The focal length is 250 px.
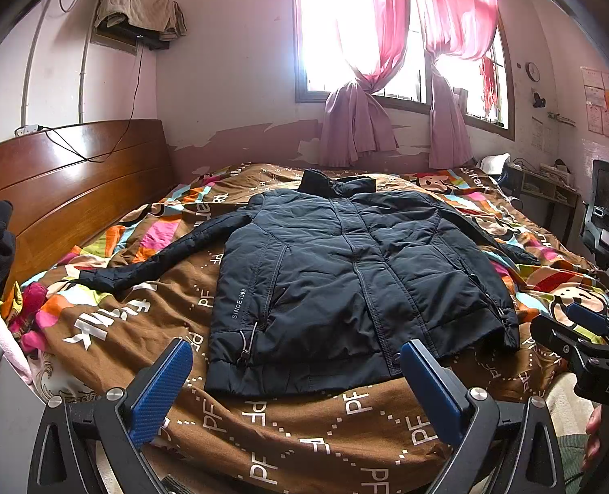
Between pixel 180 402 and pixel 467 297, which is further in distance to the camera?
pixel 467 297

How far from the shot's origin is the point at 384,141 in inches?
57.08

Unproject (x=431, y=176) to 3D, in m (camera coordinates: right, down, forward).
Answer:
(0.802, -0.461, 1.401)

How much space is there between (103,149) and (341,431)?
4.131ft

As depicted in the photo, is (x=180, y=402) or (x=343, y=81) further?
(x=343, y=81)

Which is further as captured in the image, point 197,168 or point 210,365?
point 197,168

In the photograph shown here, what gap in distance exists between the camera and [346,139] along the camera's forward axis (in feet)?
4.648

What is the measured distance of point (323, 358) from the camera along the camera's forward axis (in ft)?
0.864

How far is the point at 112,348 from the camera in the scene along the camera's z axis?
224 mm

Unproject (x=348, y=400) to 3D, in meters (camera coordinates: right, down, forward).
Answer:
(0.046, 0.153, 0.215)

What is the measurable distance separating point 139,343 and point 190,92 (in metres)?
1.658

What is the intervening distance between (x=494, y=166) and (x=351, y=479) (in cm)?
192.4

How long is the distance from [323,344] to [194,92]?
1721 millimetres

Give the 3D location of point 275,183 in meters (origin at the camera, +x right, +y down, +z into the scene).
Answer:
(-0.132, -0.296, 1.124)

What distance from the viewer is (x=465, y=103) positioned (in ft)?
4.422

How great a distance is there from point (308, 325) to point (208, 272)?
239 mm

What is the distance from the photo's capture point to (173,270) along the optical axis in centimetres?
43.8

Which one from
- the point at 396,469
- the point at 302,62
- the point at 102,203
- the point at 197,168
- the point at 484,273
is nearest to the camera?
the point at 396,469

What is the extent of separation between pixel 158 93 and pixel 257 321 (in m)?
1.792

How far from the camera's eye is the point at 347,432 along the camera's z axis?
0.617ft

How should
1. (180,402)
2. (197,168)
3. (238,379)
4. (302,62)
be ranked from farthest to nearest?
(197,168) → (302,62) → (238,379) → (180,402)

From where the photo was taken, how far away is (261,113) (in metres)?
1.421

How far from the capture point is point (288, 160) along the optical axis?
5.075 ft
